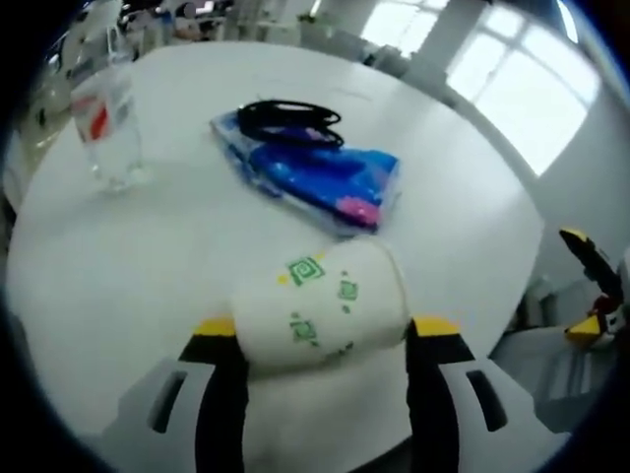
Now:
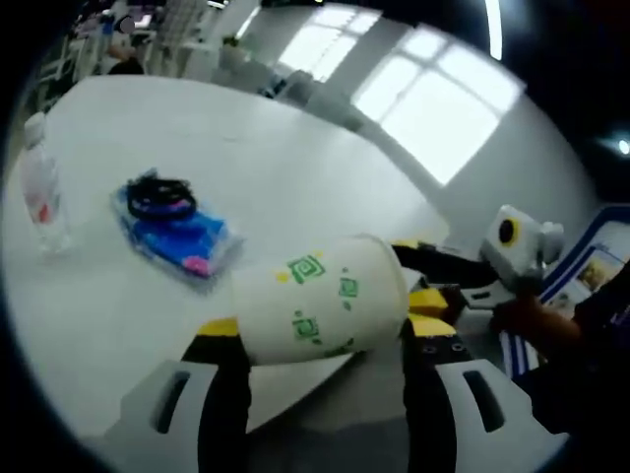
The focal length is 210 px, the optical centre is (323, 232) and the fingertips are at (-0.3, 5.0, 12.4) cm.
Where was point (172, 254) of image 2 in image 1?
[316, 193]
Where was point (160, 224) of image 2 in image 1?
[296, 152]
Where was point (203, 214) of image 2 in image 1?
[355, 148]
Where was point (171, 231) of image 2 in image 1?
[310, 163]
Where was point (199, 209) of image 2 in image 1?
[346, 144]
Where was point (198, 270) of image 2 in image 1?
[363, 217]
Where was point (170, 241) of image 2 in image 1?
[310, 177]
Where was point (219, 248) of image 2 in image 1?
[390, 192]
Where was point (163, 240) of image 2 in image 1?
[300, 175]
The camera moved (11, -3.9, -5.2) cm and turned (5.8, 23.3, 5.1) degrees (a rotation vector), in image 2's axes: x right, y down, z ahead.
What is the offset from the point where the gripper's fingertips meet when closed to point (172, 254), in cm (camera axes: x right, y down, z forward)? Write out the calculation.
In image 1: (316, 193)
Lens distortion: too large to triangulate
Depth by eye ≈ 20.7 cm
Right of the camera ≈ -18.4 cm
Down from the camera ≈ 2.7 cm
From the fingertips = (right, down, depth) − fingertips = (-18.4, 2.7, 20.7) − (-0.3, 5.0, 12.4) = (-18.1, -2.3, 8.3) cm
Between the fingers? no
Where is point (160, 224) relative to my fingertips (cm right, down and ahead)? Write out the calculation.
In image 1: (296, 152)
Lens distortion: noticeable, but triangulation still works here
Corrected for the turn = (296, 152) rotated by (-5.8, -23.3, -5.1) degrees = (194, 172)
Disparity in y = 172 − 224 = -52 px
Pixels from centre = 172 − 232 = -60 px
Depth = (focal length × move down − pixels from centre × move ahead) / disparity = (210 × (-3.9) − (-60) × (-5.2)) / (-52) = (-819 − 312) / (-52) = -1131 / (-52) = 21.8 cm
Right of the camera ≈ -21.6 cm
Down from the camera ≈ -1.1 cm
From the fingertips = (right, down, depth) − fingertips = (-21.6, -1.1, 21.8) − (-0.3, 5.0, 12.4) = (-21.3, -6.1, 9.4) cm
Between the fingers? no
